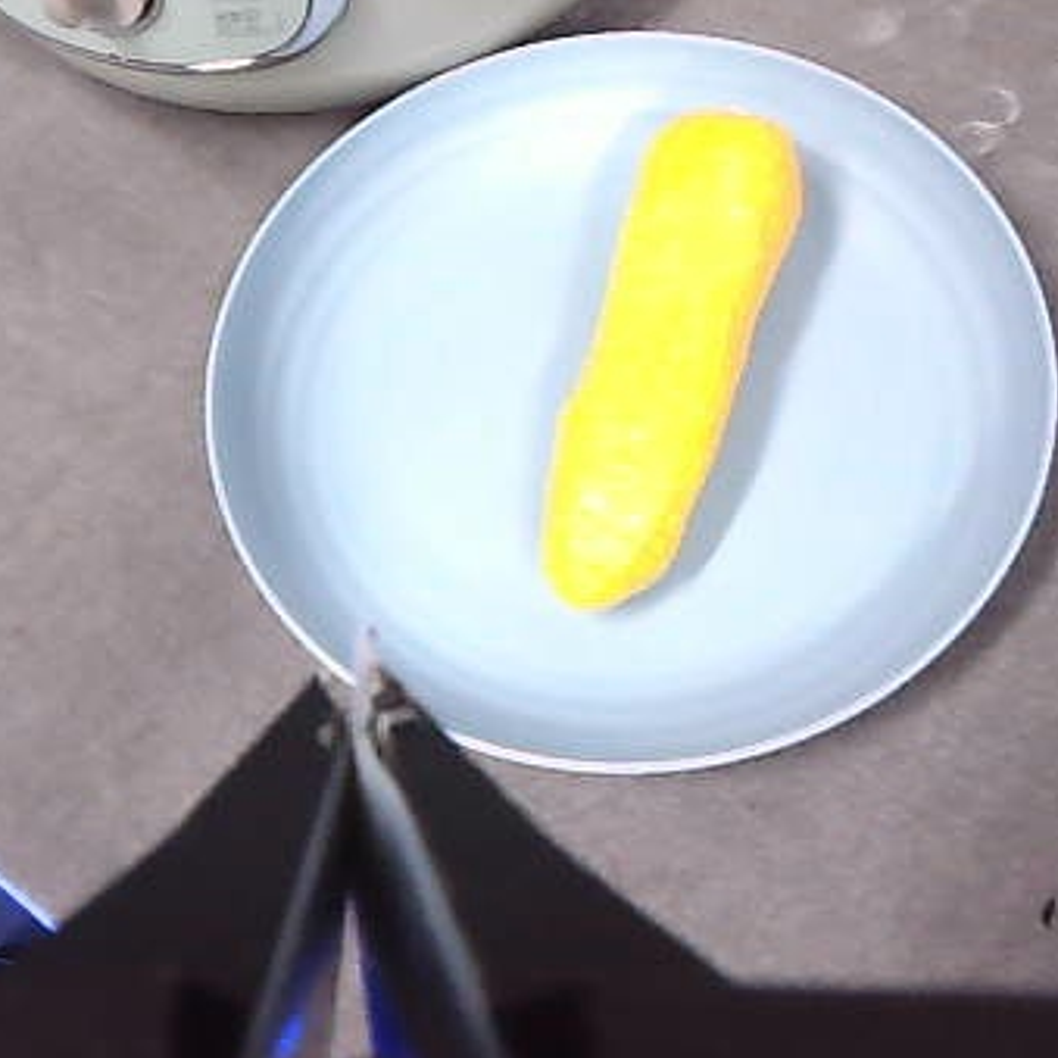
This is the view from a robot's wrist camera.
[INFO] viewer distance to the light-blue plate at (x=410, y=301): 378 mm
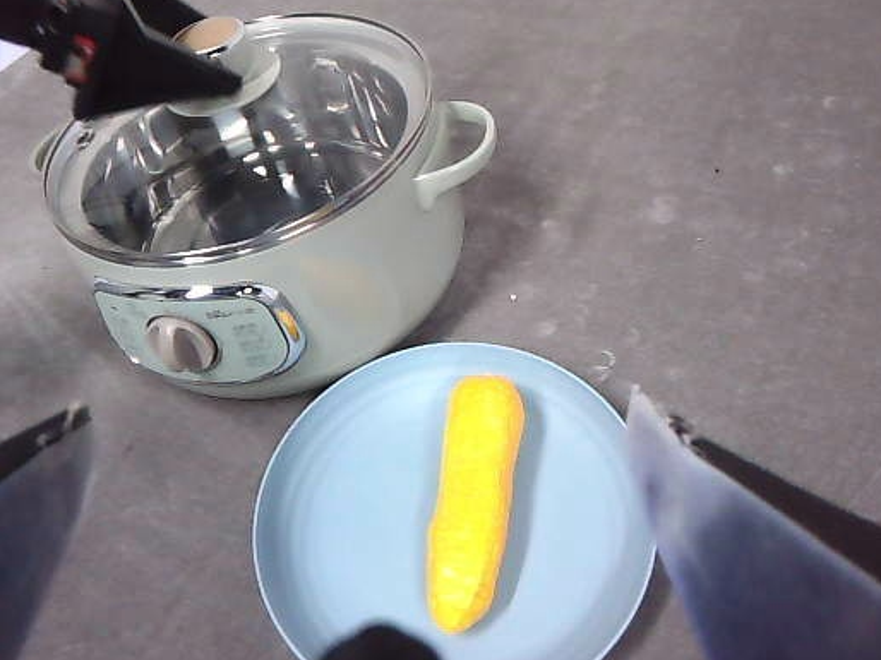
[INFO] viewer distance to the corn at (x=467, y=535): 364 mm
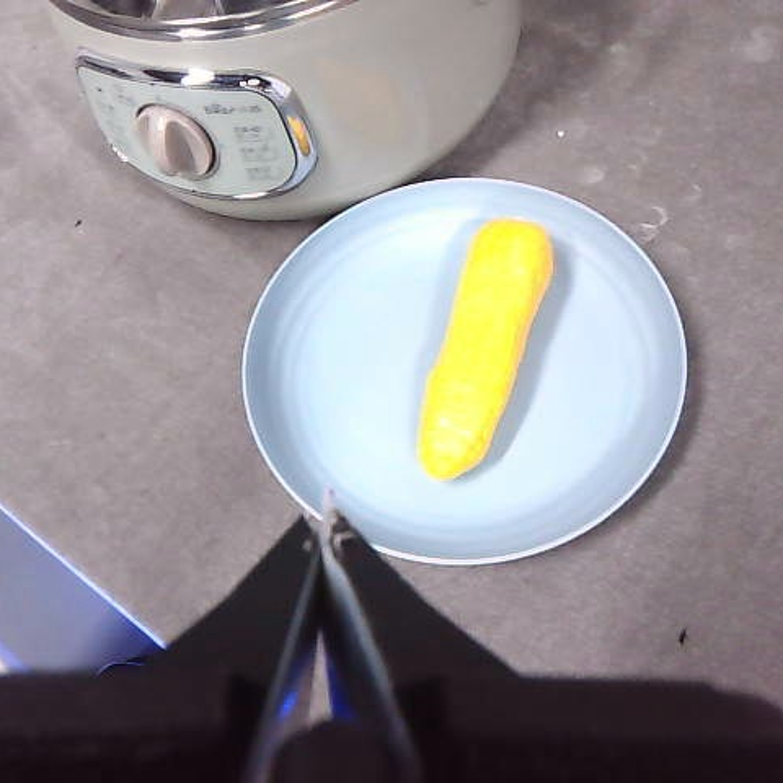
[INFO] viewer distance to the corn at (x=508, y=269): 339 mm
